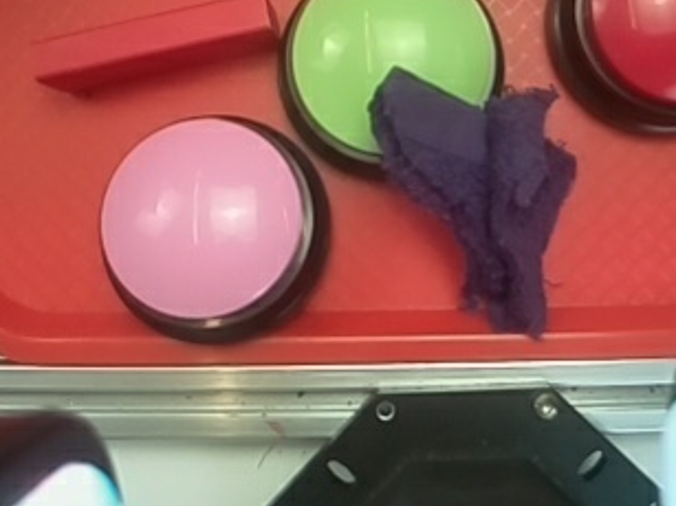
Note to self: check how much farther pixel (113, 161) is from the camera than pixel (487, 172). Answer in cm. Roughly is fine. approx. 6 centimetres
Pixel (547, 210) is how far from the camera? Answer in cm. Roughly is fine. approx. 26 centimetres
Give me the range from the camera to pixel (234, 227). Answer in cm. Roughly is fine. approx. 26 centimetres
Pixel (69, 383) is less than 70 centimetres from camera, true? yep
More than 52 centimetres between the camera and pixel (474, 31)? nope
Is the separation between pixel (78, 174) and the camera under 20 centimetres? nope
